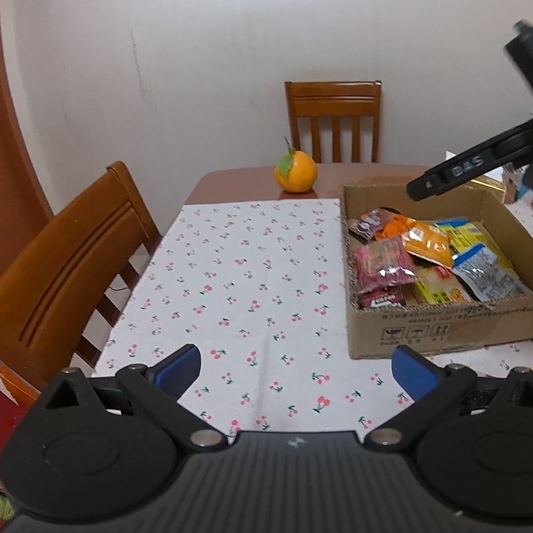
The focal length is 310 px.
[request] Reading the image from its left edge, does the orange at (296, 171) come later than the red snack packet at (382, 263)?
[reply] no
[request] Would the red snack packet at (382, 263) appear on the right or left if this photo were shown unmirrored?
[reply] right
